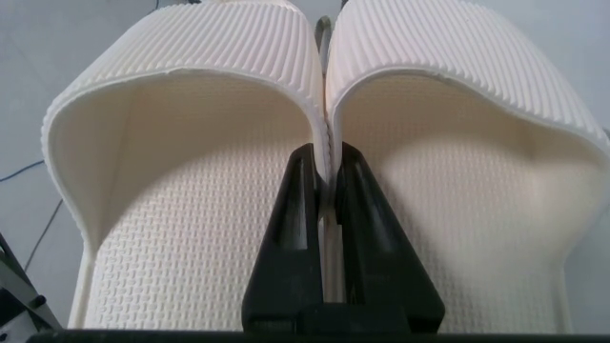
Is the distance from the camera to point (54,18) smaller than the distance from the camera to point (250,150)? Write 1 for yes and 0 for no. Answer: 0
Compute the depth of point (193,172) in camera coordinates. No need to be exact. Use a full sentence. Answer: By my estimate, point (193,172) is 0.20 metres from the camera.
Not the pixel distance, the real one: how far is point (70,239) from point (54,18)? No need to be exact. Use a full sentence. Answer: The 3D distance between point (70,239) and point (54,18) comes to 1.10 metres.
